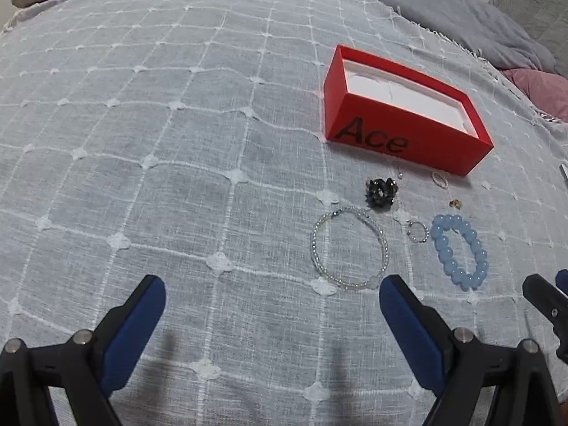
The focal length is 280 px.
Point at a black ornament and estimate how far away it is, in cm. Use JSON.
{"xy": [381, 190], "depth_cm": 21.6}
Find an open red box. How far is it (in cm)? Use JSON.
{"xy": [400, 135], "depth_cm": 23.1}
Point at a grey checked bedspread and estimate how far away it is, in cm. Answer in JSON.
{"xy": [146, 143], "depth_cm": 21.3}
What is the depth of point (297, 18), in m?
0.421
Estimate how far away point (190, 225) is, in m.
0.183
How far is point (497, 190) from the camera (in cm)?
26.4
